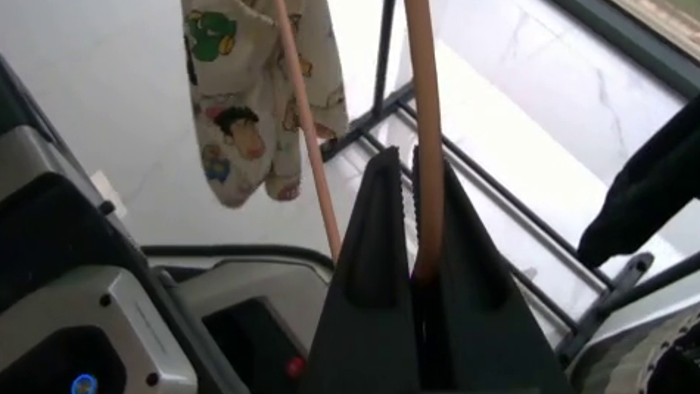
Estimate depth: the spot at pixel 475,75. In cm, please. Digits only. 114.3
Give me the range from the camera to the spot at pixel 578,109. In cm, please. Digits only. 108.6
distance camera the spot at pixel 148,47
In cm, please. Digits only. 114.5
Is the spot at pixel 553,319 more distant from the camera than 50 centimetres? Yes.
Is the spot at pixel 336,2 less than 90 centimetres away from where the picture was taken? No.
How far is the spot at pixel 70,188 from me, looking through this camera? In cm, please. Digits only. 32.3
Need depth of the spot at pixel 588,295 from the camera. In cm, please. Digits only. 92.8
